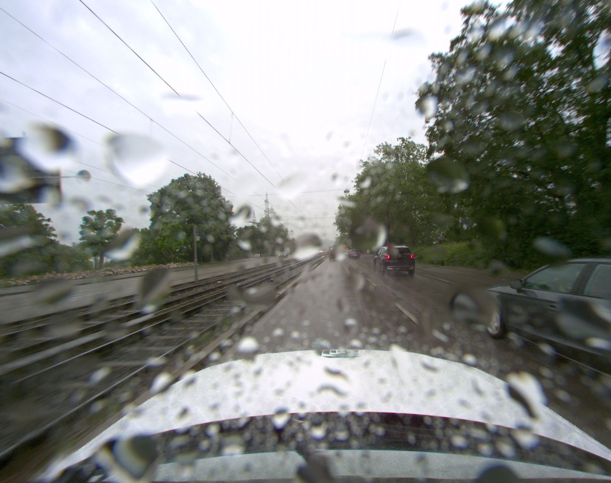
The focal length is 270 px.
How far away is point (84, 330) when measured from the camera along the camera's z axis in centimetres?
689

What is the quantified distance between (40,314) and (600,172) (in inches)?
731

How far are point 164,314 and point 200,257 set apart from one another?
47627 millimetres

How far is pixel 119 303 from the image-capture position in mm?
11116

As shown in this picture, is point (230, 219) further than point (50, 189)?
Yes

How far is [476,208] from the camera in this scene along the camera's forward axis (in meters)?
17.0

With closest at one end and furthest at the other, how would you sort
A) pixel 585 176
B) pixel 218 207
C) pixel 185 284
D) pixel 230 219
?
pixel 585 176, pixel 185 284, pixel 218 207, pixel 230 219

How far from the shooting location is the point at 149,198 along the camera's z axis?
46779 mm

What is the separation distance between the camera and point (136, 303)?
1053 cm

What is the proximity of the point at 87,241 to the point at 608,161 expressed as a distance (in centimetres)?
3565

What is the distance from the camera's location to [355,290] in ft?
32.2

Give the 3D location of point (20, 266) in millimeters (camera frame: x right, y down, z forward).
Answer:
(-30918, 2736, 33075)

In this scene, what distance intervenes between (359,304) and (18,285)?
81.2 ft

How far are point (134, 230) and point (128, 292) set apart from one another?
191 feet

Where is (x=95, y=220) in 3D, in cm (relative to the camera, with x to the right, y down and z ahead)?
(-2074, -204, 2943)

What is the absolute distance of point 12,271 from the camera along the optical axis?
33064 millimetres

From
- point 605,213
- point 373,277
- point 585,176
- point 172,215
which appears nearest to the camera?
point 605,213

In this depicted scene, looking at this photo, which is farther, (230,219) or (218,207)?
(230,219)

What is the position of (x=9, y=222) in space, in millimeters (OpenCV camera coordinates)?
(-32543, -1992, 33737)

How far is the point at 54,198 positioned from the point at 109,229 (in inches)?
538

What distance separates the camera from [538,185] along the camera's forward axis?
38.5 feet

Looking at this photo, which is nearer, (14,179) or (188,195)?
(14,179)

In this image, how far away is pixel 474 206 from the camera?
1679 cm
